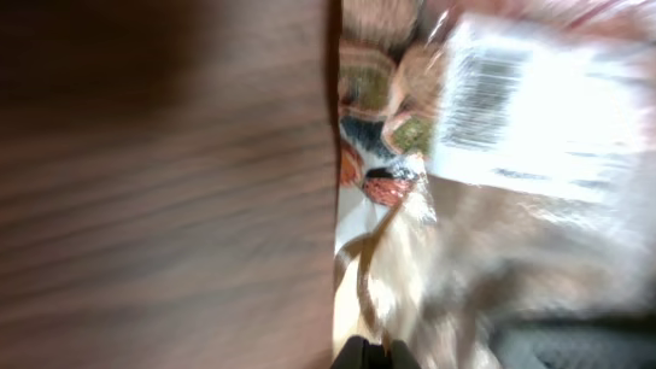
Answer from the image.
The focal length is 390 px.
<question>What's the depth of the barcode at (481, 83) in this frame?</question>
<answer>12.1 cm</answer>
